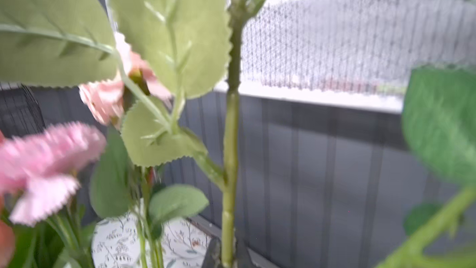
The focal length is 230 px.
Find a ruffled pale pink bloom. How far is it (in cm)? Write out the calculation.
Position in the image: (31, 164)
Edge pixels: (7, 140), (54, 212)
Apparent span = √((54 − 7)² + (212 − 140)²) = 86 px
True span ≈ 4.0 cm
Distance = focal length × true span / apparent span = 230 × 4.0 / 86 = 10.7 cm
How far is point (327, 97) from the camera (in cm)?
17.8
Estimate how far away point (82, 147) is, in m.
0.13
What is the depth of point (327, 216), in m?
0.35
